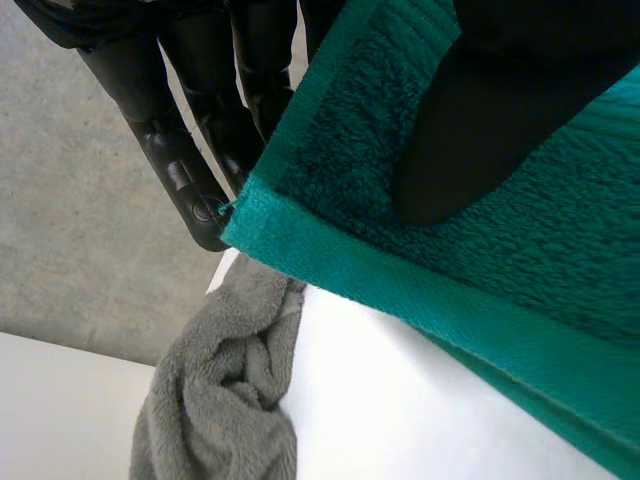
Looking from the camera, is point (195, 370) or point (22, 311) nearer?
point (195, 370)

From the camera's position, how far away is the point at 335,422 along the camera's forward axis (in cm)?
24.4

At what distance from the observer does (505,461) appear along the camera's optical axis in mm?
153

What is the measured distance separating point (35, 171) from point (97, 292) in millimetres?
192

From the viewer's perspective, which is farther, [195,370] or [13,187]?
[13,187]

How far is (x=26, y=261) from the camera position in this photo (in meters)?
0.553

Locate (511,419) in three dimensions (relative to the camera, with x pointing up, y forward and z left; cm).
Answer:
(-7.1, 15.6, -7.6)

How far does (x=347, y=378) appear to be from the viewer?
25.0 cm

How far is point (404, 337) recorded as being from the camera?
0.729ft

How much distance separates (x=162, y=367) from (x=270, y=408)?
88 millimetres

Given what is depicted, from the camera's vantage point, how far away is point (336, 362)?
10.47 inches

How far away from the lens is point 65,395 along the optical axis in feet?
1.636

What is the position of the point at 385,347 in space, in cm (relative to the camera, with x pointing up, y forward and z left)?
(-6.2, 23.2, -3.8)

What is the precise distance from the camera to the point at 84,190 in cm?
55.7

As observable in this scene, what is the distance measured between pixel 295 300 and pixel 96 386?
387 mm

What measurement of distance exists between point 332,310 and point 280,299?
0.050 meters

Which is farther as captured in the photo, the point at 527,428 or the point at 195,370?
the point at 195,370

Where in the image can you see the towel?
(519, 260)
